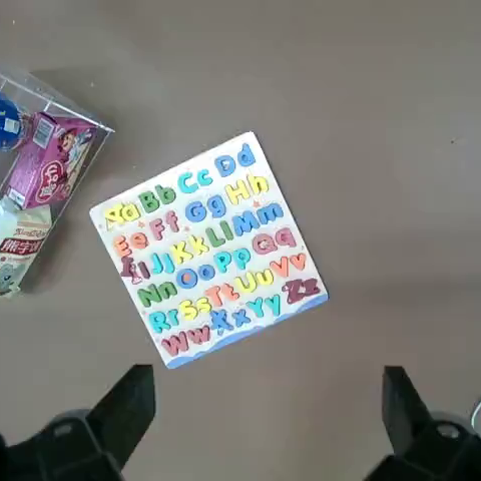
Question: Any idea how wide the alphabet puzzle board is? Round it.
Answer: ~30 cm

